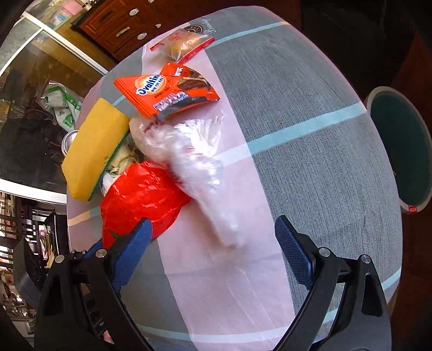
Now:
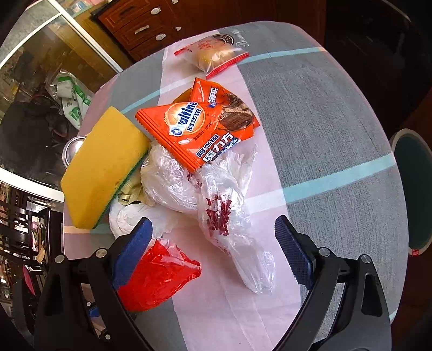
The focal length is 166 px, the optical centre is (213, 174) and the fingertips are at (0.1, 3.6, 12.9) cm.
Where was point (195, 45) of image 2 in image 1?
[167, 38]
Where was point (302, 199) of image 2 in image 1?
[266, 150]
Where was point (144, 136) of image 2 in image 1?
[126, 117]
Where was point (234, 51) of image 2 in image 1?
[201, 38]
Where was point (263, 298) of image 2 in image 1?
[244, 251]
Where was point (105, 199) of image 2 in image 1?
[97, 172]
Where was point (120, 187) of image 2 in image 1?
[109, 161]
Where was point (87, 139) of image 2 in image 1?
[81, 127]
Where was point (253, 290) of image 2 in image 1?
[233, 245]
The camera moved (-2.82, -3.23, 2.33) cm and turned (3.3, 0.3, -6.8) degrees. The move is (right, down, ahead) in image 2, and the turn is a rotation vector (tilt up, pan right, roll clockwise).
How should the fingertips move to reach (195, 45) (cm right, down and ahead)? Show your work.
Same point in image 1: (167, 38)
Lens distortion: too large to triangulate
Depth by eye: about 21.0 cm
Right of the camera: about -3.0 cm
Down from the camera: about -21.0 cm
From the fingertips = (right, down, depth) - fingertips = (-3.0, -21.0, 21.0) - (0.1, 3.6, 12.9) = (-3.1, -24.6, 8.1) cm
Would the fingertips close on that exact spot? no
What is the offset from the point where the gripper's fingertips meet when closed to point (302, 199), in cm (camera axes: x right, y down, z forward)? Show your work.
Same point in image 1: (266, 150)
Lens distortion: too large to triangulate
Depth by eye: about 13.8 cm
Right of the camera: about 8.3 cm
Down from the camera: about 2.4 cm
From the fingertips = (right, down, depth) - fingertips = (8.3, 2.4, 13.8) - (0.1, 3.6, 12.9) = (8.2, -1.2, 0.9) cm
Would the fingertips close on that exact spot? no
